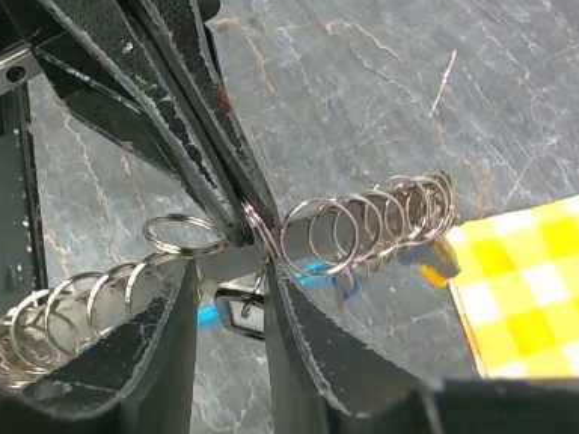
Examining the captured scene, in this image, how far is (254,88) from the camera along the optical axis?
0.444 meters

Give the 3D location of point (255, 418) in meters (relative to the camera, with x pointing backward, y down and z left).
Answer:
(-0.353, 0.119, 0.021)

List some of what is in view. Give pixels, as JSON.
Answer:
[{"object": "keys", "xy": [435, 261]}]

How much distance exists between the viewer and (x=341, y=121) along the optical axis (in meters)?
0.437

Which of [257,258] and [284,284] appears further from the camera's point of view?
[257,258]

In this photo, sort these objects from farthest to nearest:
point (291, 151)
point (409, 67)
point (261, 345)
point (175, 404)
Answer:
point (409, 67)
point (291, 151)
point (261, 345)
point (175, 404)

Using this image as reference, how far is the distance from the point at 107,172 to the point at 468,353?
0.267m

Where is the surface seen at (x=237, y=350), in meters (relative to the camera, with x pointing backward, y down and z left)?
(-0.368, 0.083, 0.033)

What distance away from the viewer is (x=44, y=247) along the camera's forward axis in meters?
0.386

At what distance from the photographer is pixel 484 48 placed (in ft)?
1.546

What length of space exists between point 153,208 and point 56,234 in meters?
0.067

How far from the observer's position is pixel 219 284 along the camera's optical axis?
16.3 cm

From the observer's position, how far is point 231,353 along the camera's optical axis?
0.367 meters

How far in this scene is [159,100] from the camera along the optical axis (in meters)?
0.132

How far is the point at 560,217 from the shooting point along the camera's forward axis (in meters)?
0.411

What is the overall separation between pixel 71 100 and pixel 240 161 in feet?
0.217

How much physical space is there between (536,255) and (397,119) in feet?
0.436

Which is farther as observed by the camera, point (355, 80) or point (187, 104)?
point (355, 80)
